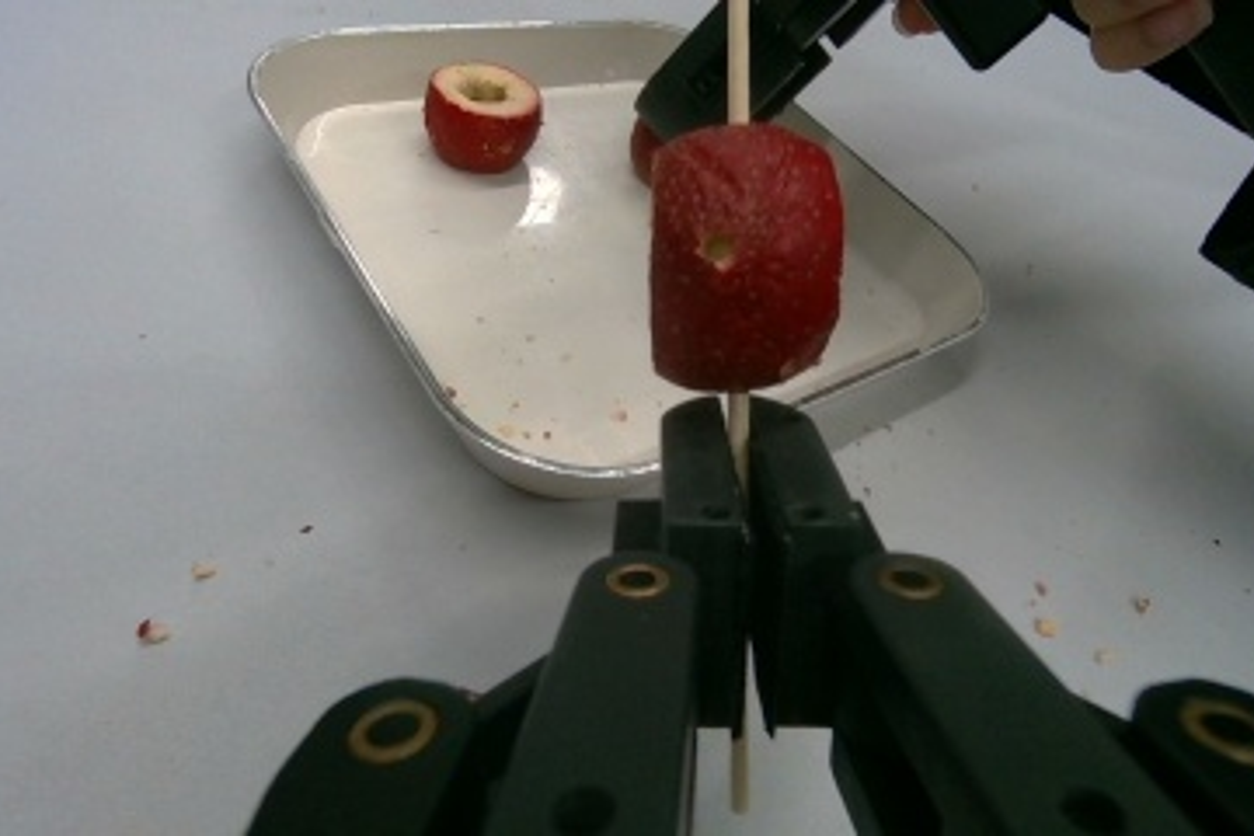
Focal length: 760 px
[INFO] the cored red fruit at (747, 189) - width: 1.9cm.
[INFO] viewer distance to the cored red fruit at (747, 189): 7.3cm.
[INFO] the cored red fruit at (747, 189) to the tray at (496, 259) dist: 11.5cm.
